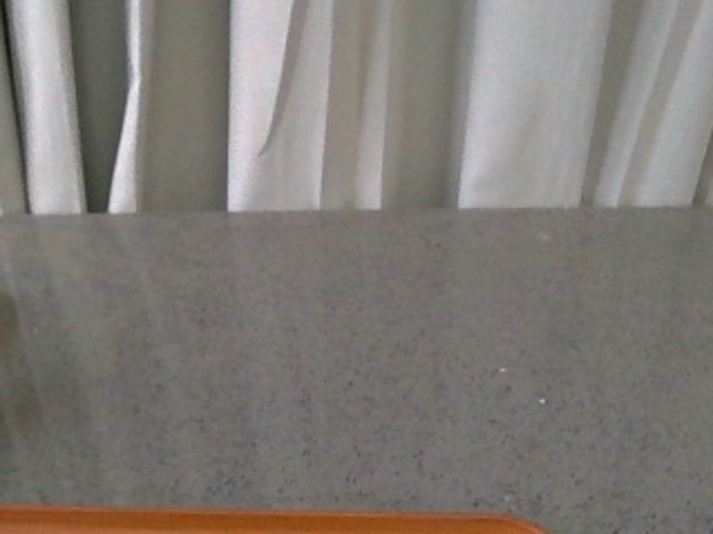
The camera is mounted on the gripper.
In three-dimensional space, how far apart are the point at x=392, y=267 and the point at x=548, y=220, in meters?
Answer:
0.149 meters
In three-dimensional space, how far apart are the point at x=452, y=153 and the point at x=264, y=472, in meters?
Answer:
0.352 meters
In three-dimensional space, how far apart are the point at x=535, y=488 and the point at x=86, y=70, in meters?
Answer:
0.442 meters
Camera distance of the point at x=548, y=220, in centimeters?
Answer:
72.1 centimeters
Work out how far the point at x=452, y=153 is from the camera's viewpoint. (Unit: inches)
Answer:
28.3 inches
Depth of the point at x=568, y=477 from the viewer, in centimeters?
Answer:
45.9 centimeters
